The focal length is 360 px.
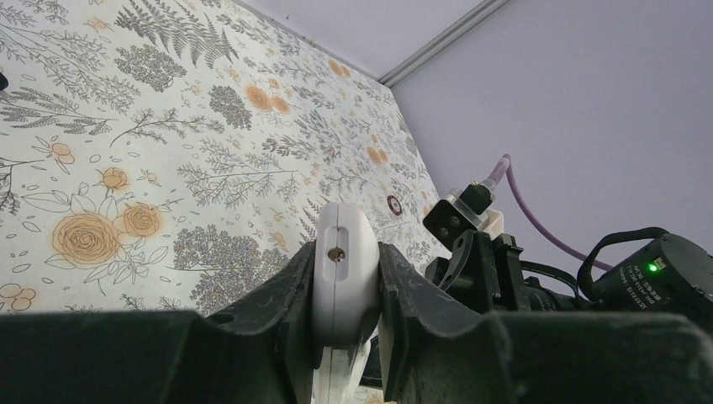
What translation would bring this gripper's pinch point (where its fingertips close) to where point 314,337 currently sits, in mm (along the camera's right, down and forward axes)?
(-10, 19, -46)

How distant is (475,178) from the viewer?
84.6 cm

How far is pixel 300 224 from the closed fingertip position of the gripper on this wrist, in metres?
0.29

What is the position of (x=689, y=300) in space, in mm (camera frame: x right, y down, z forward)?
(180, 51, 194)

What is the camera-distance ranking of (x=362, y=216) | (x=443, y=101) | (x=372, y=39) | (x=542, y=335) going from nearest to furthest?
(x=542, y=335)
(x=362, y=216)
(x=372, y=39)
(x=443, y=101)

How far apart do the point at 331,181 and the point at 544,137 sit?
1.662 feet

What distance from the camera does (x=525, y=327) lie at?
0.03 metres

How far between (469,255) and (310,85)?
46.6 centimetres

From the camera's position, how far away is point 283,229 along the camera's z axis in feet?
1.34

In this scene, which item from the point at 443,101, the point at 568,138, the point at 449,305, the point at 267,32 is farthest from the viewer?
the point at 443,101

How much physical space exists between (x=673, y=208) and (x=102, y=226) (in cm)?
85.1

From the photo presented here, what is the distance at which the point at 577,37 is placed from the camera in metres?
0.73

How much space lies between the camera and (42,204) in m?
0.24

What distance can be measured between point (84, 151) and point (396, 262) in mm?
280

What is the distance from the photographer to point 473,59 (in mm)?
848

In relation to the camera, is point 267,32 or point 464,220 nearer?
point 464,220

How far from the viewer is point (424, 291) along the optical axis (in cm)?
9.3

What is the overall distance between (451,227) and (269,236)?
0.19 meters

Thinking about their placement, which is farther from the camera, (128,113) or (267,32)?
(267,32)

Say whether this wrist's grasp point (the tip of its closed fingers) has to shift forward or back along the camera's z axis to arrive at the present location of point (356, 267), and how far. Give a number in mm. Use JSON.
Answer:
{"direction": "back", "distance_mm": 43}

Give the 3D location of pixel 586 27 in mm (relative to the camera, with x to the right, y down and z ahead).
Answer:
(461, -360, 722)

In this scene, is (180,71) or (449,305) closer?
(449,305)

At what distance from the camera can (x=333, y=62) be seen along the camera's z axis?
725 mm

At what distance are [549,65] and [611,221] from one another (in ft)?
1.14

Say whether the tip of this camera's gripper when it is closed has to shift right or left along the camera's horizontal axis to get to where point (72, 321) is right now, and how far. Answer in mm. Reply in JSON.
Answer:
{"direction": "left", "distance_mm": 25}

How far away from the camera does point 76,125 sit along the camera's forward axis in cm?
27.9

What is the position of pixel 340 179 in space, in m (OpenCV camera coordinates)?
(-0.026, -0.040, 0.551)
